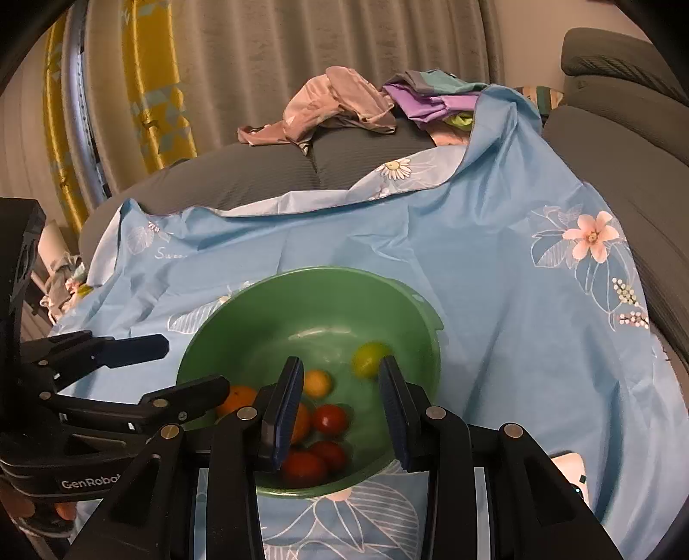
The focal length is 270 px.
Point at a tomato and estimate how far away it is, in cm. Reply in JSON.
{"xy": [331, 421], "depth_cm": 19.9}
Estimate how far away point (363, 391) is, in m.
0.23
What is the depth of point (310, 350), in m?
0.28
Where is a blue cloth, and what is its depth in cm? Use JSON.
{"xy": [537, 349], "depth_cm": 24.1}
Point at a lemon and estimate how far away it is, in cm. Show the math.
Pixel: (317, 381)
Edges: (317, 369), (317, 399)
Apparent size = 399 - 369 = 30 px
Real size ≈ 2.8 cm
Distance from the camera = focal length · real size / apparent size = 270 · 2.8 / 30 = 25.2 cm
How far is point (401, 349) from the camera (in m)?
0.23
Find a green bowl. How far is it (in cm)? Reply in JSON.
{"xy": [317, 315], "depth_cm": 28.1}
